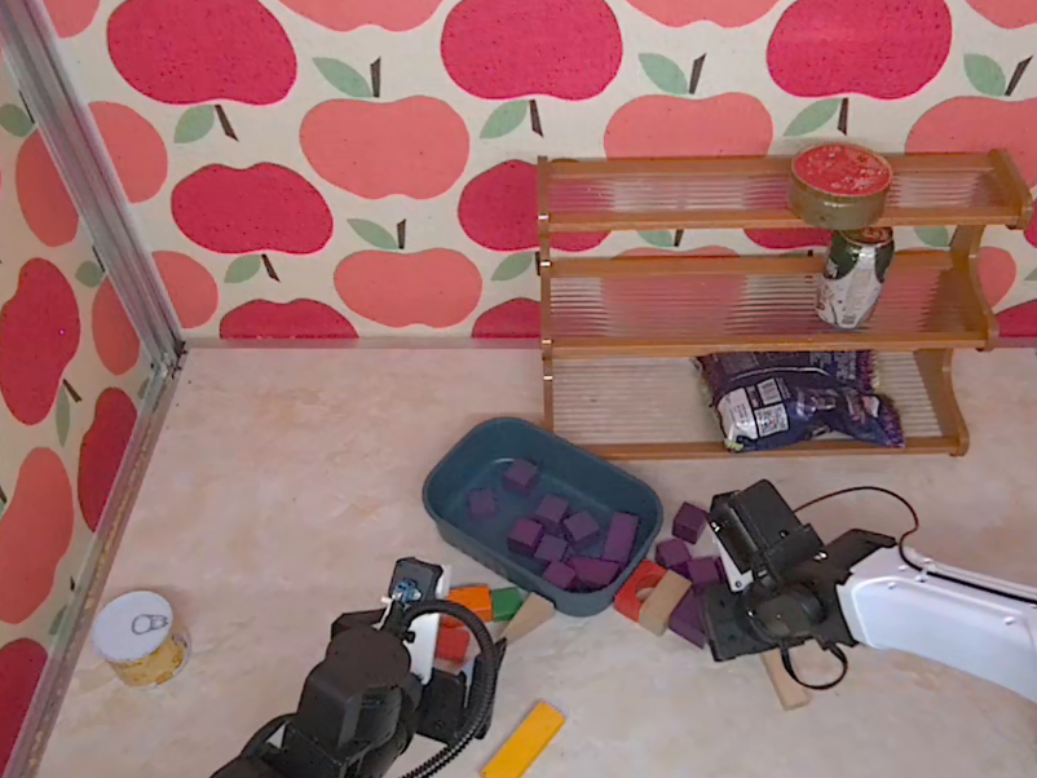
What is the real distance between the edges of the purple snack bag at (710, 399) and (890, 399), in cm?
20.5
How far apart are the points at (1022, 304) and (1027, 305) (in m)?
0.007
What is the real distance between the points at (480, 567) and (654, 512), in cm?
19.5
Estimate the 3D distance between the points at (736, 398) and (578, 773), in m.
0.455
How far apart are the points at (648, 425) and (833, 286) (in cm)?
28.2
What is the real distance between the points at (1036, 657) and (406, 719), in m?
0.425
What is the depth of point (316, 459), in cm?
112.1
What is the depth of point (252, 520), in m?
1.068
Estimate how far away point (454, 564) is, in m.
1.015
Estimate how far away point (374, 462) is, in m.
1.116
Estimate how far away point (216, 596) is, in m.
1.005
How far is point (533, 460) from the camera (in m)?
1.085
